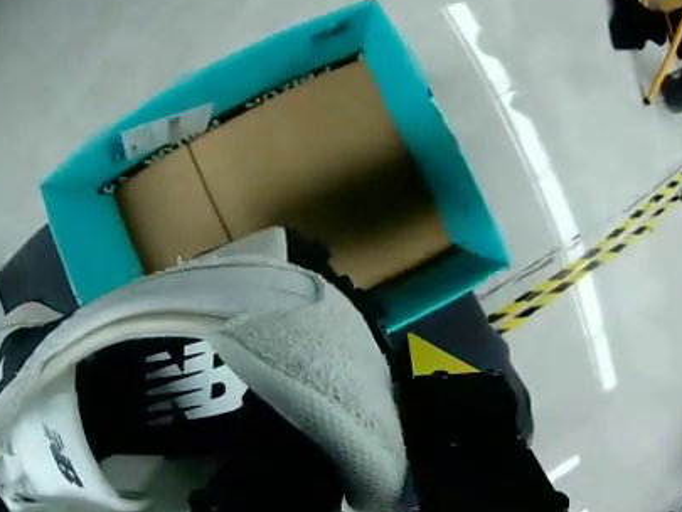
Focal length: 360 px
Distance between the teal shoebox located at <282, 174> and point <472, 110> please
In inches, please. 39.7 inches
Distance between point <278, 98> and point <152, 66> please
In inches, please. 44.5 inches
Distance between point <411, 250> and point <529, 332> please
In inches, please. 44.0 inches
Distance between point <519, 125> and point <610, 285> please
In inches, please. 32.9 inches
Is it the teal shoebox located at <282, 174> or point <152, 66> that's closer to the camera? the teal shoebox located at <282, 174>
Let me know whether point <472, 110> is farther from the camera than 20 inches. yes
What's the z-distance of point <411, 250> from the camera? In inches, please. 17.4 inches
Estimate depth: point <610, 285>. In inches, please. 49.3 inches
